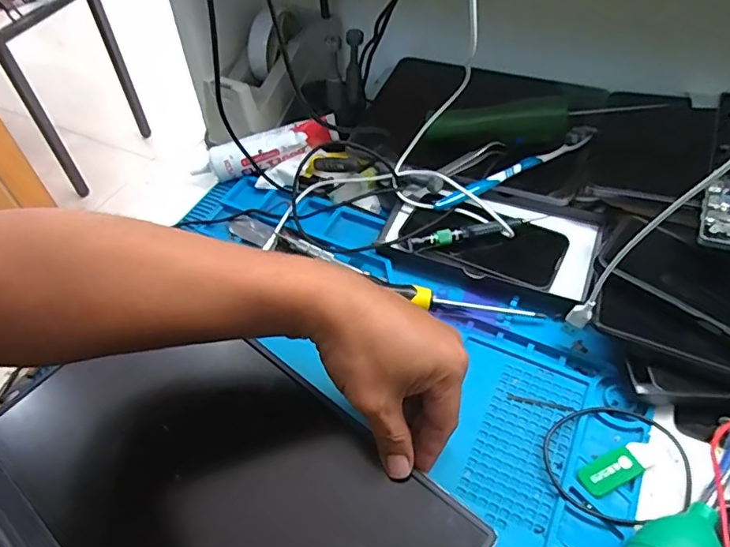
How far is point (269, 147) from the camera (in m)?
0.54
